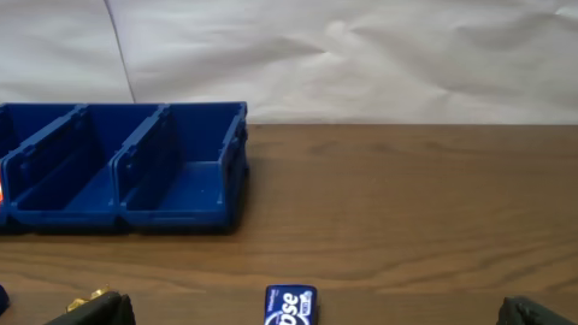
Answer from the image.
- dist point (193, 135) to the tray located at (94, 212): 162 millimetres.
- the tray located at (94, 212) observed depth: 376 millimetres.
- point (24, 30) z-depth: 584 millimetres.
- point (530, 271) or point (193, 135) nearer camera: Point (530, 271).
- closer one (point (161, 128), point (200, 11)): Point (161, 128).
